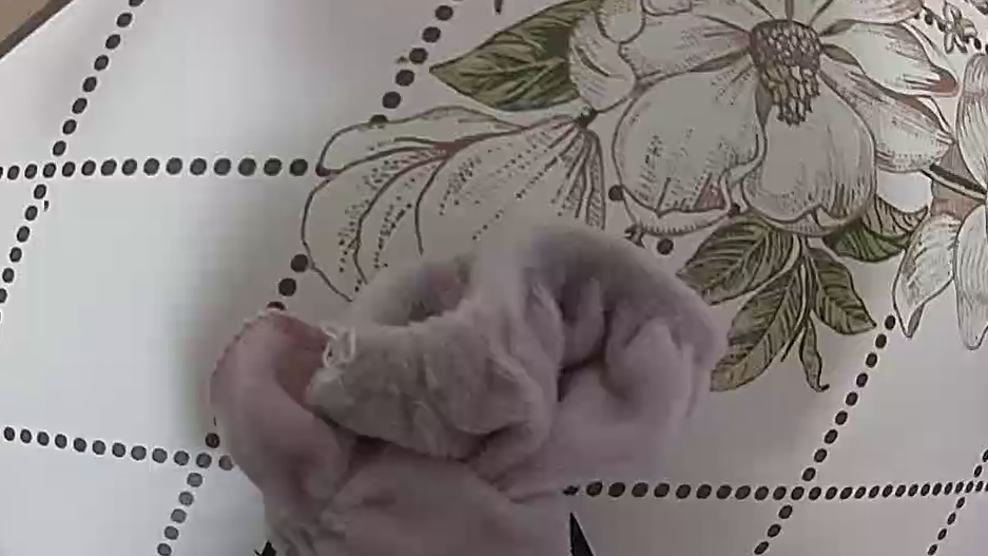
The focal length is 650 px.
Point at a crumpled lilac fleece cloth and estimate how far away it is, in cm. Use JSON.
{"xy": [449, 446], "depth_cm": 7.8}
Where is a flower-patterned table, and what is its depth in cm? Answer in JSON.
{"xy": [49, 278], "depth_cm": 10.9}
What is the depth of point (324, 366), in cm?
8.0
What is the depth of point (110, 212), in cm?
10.7
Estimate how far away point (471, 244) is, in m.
0.11
